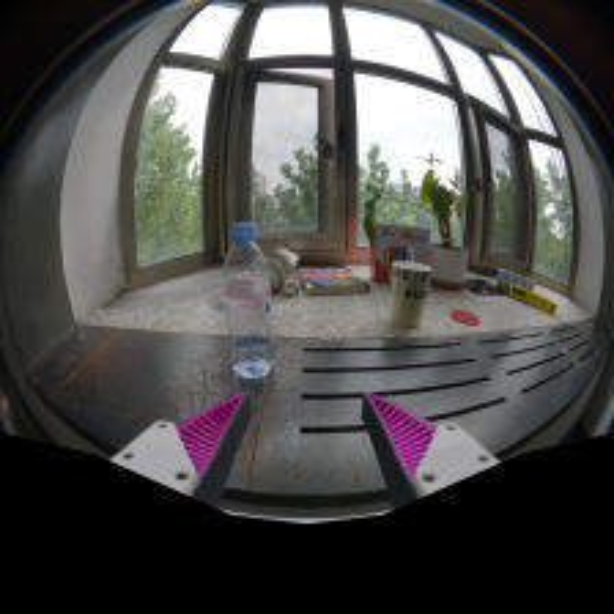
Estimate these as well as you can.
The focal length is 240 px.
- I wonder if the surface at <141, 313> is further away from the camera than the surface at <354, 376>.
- Yes
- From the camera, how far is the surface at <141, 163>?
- 25.1 inches, roughly.
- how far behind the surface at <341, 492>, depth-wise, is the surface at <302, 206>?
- It's 34.1 inches deeper.
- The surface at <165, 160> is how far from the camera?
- Estimated at 29.0 inches.
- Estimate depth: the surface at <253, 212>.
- Maybe 41.1 inches.
